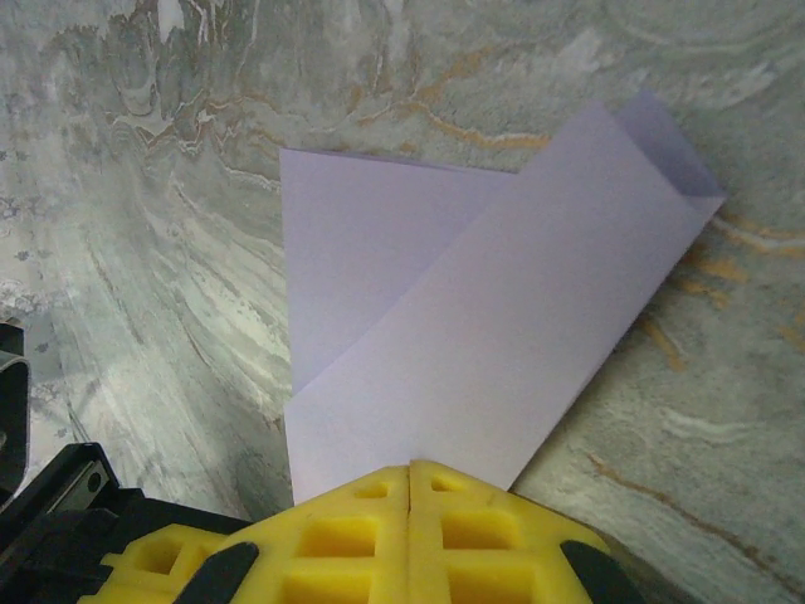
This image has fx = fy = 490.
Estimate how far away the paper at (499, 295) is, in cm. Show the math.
True size ≈ 4.3 cm
Edges: (479, 171), (527, 460)
Size in pixels = √((527 - 479)² + (460 - 171)²) = 293 px
Depth = focal length × true size / size in pixels = 490 × 4.3 / 293 = 7.2 cm
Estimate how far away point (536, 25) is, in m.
0.061
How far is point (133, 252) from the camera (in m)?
0.230
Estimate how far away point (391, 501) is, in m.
0.075
